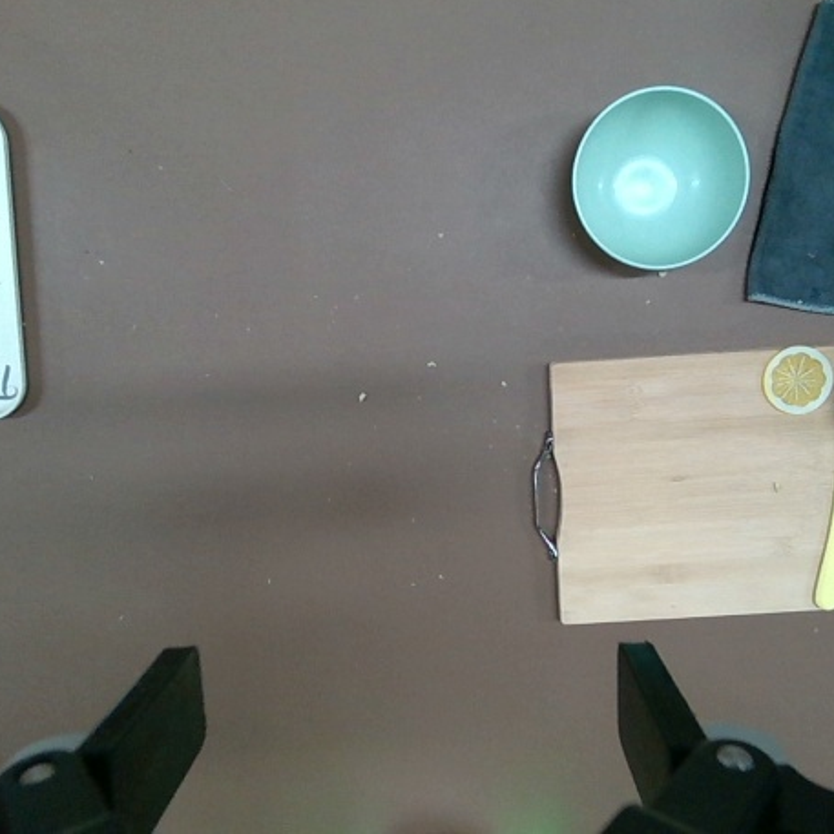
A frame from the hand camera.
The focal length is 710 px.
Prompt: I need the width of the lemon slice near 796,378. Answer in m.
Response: 0.059

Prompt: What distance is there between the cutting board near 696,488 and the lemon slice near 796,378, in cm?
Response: 12.4

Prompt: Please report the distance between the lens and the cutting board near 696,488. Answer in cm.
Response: 60.8

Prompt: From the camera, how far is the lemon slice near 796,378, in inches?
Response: 23.2

